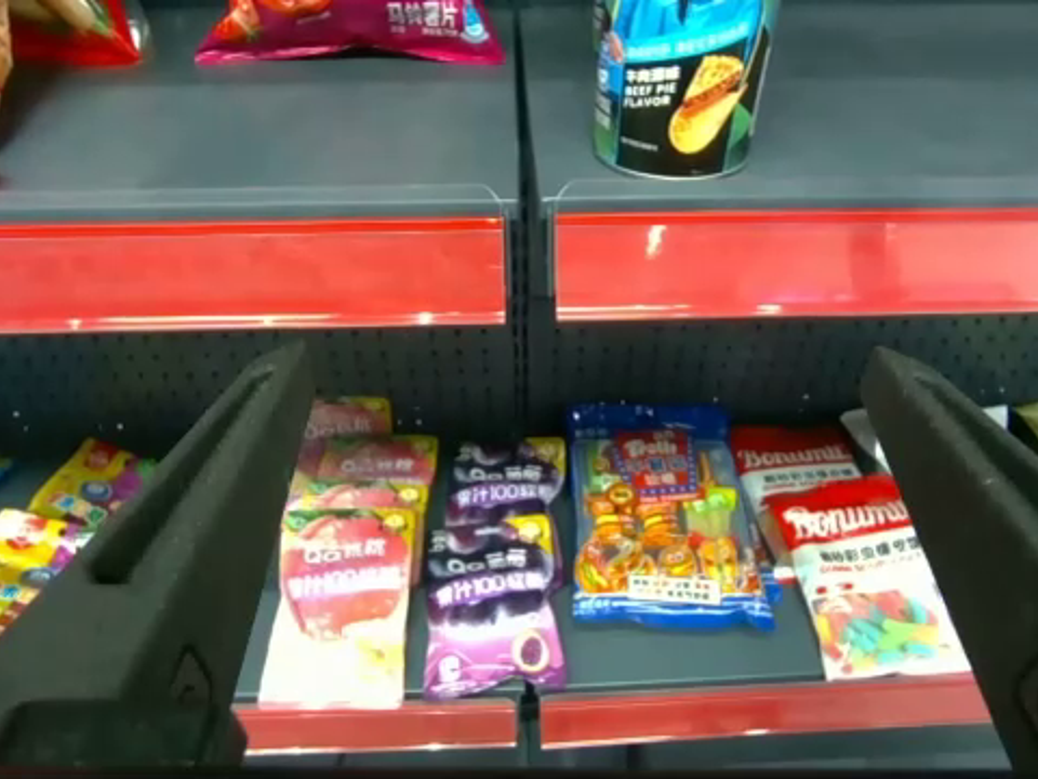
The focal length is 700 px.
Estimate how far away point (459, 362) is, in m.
0.682
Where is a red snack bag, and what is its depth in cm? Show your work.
Location: (883, 628)
Edge pixels: (832, 483), (897, 671)
Span in pixels = sqrt((897 - 832)^2 + (671 - 483)^2) = 199 px
Physical span ≈ 16.3 cm
Depth = focal length * physical span / span in pixels = 700 * 16.3 / 199 = 57.3 cm
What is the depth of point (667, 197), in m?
0.257
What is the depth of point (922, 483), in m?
0.108
